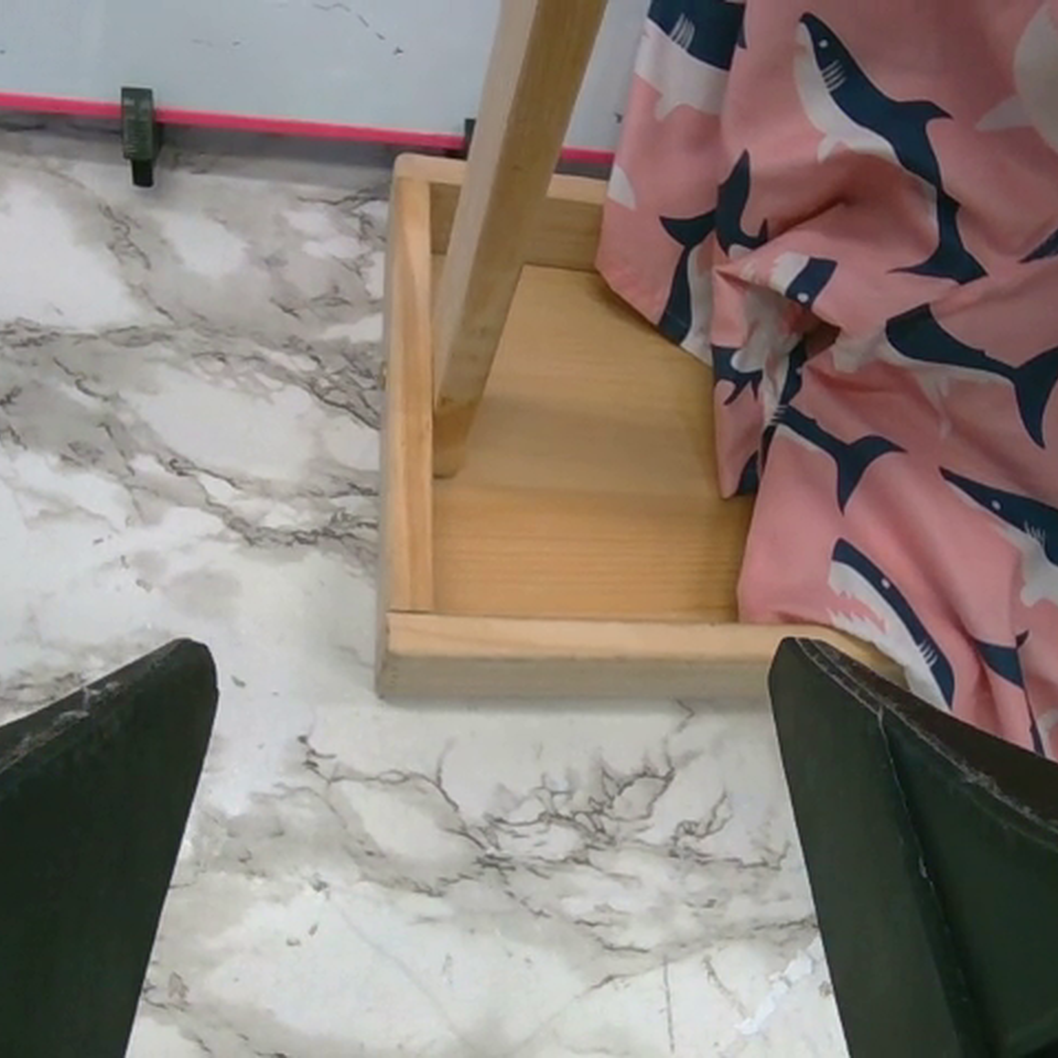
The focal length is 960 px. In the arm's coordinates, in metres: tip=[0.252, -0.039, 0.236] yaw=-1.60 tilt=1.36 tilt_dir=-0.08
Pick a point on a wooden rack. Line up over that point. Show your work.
Wooden rack: at (558, 523)
Where the gripper would land: (380, 873)
Gap right in the picture ≈ 0.067 m
Gap up in the picture ≈ 0.148 m
Picture right, in the arm's axes = (cos(yaw), sin(yaw)) = (cos(-1.60), sin(-1.60)) = (-0.029, -1.000)
Picture up, in the arm's axes = (-sin(yaw), cos(yaw)) = (1.000, -0.029)
Move = gap right * picture right + gap up * picture up = 0.067 * (-0.029, -1.000) + 0.148 * (1.000, -0.029) = (0.146, -0.071) m
Goal = tip + move = (0.252, -0.039) + (0.146, -0.071) = (0.398, -0.110) m
Distance to move = sqrt(0.146^2 + (-0.071)^2) = 0.162 m
Lined up before moving (within 0.02 m)? 0.162 >= 0.02, so no
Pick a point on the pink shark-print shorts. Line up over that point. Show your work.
Pink shark-print shorts: at (1045, 241)
Where the gripper would land: (380, 873)
Gap right in the picture ≈ 0.235 m
Gap up in the picture ≈ 0.226 m
Picture right, in the arm's axes = (cos(yaw), sin(yaw)) = (cos(-1.60), sin(-1.60)) = (-0.029, -1.000)
Picture up, in the arm's axes = (-sin(yaw), cos(yaw)) = (1.000, -0.029)
Move = gap right * picture right + gap up * picture up = 0.235 * (-0.029, -1.000) + 0.226 * (1.000, -0.029) = (0.219, -0.242) m
Goal = tip + move = (0.252, -0.039) + (0.219, -0.242) = (0.471, -0.281) m
Distance to move = sqrt(0.219^2 + (-0.242)^2) = 0.326 m
Lined up before moving (within 0.02 m)? 0.326 >= 0.02, so no
